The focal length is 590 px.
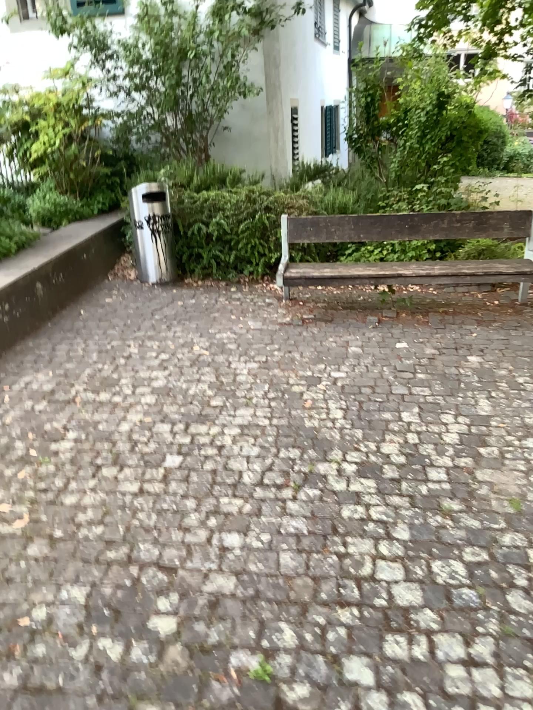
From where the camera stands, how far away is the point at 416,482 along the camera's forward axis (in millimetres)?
2506

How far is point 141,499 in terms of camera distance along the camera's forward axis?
2.44 meters

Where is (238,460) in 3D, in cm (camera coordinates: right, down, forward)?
(-13, 49, 271)

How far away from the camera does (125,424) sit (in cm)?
305

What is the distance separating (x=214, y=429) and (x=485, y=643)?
1.61 metres

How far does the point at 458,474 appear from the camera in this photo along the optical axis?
256 centimetres

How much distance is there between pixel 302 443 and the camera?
2.83m

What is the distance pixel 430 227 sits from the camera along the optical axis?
4738 mm

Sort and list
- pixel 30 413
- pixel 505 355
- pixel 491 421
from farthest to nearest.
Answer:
pixel 505 355 → pixel 30 413 → pixel 491 421

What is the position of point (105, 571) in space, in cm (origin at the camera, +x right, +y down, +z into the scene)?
(-56, 76, 205)

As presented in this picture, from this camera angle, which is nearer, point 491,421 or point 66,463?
point 66,463

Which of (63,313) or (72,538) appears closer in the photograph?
(72,538)

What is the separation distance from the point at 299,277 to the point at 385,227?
0.87 m

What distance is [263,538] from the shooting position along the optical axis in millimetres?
2199

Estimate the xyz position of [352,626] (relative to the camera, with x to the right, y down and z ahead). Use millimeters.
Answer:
(258, 832, 1794)

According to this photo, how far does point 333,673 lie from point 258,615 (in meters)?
0.30

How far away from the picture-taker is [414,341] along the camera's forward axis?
13.4 ft

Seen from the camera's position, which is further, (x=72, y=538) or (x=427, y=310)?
(x=427, y=310)

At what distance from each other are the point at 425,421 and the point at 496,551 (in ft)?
3.22

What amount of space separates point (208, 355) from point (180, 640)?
231cm

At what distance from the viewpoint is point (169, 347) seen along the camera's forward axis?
13.4ft

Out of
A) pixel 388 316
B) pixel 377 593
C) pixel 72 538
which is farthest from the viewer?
pixel 388 316

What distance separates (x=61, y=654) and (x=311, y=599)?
2.53ft
